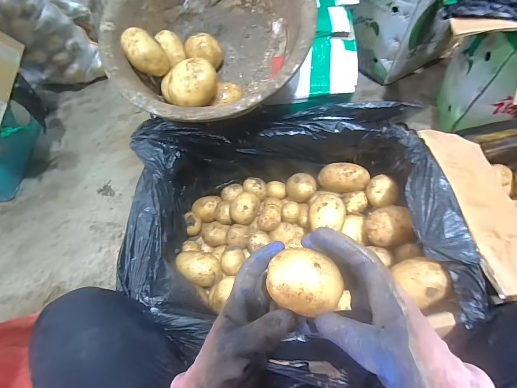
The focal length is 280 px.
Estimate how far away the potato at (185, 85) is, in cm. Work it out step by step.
Endpoints: (161, 83), (217, 83)
Physical span ≈ 9.3 cm
Span in pixels = 217 - 161 = 56 px
Depth = focal length * physical span / span in pixels = 280 * 9.3 / 56 = 46.5 cm
